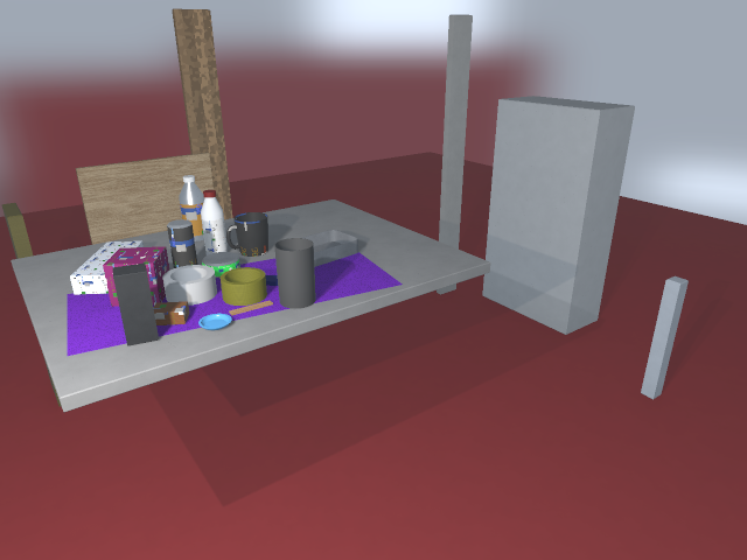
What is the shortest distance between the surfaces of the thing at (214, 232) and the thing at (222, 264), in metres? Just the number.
0.054

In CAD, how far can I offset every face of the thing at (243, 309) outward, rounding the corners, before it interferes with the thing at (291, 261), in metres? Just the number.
0.015

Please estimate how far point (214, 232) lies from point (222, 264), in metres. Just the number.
0.141

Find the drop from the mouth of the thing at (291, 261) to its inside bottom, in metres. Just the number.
0.118

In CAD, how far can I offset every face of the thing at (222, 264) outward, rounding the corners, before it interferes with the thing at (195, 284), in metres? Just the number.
0.039

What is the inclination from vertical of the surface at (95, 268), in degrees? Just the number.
90

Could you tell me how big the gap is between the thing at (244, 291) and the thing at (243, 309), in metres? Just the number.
0.010

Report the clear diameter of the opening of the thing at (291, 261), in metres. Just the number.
0.076

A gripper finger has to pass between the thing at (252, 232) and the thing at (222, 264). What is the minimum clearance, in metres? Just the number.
0.050

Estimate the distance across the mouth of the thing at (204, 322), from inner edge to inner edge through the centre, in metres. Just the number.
0.053

